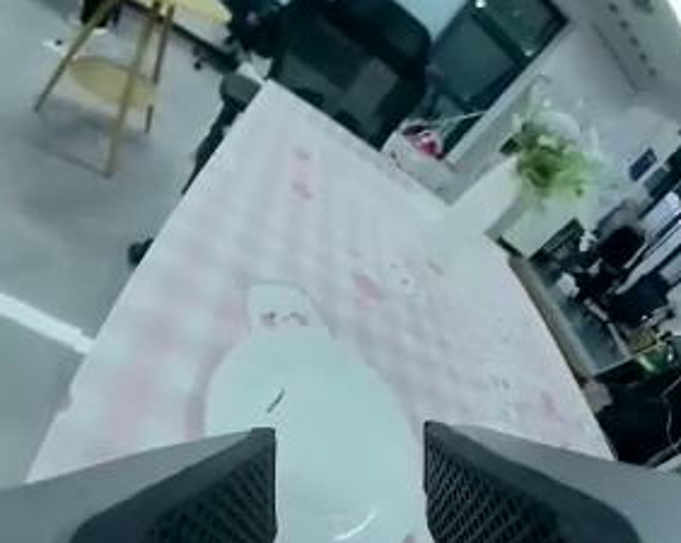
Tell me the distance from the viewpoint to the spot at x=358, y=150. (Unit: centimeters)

70.8 cm

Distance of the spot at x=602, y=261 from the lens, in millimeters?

4948 mm

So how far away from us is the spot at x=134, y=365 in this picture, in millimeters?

178 mm

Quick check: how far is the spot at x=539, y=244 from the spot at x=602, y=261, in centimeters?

180.6 cm

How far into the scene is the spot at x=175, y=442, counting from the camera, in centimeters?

16.6 cm

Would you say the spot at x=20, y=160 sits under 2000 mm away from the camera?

Yes

